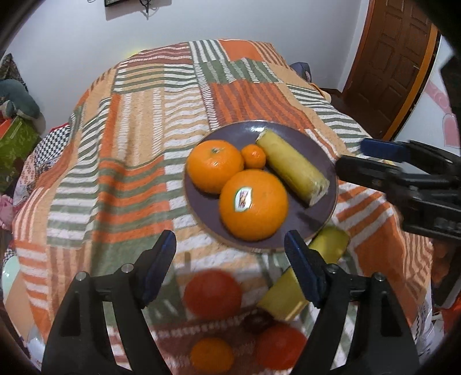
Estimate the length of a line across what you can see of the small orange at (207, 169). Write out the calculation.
True span ≈ 6.0 cm
Opposite edges: (194, 183), (232, 145)
Apparent span = √((232 - 194)² + (183 - 145)²) = 54 px
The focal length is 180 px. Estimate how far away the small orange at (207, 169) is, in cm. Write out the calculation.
Distance = focal length · true span / apparent span = 180 · 6.0 / 54 = 20.0 cm
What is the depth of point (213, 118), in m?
0.285
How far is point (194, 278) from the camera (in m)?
0.128
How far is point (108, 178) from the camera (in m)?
0.189
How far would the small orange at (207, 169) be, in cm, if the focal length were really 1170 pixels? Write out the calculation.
Distance = focal length · true span / apparent span = 1170 · 6.0 / 54 = 130.0 cm
